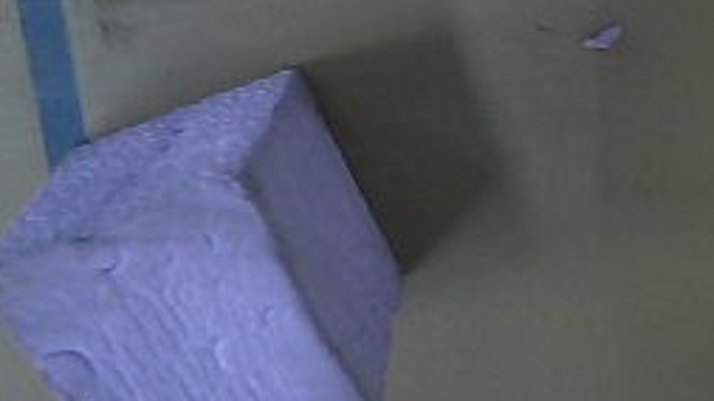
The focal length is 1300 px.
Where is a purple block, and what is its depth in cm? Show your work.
Position in the image: (196, 283)
Edges: (47, 379), (367, 217)
Size in pixels = sqrt((367 - 47)^2 + (379 - 217)^2) = 359 px
Real size: about 7.5 cm
Depth = focal length * real size / size in pixels = 1300 * 7.5 / 359 = 27.2 cm
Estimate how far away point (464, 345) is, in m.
0.321
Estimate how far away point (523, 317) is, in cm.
31.9
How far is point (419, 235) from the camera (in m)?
0.312
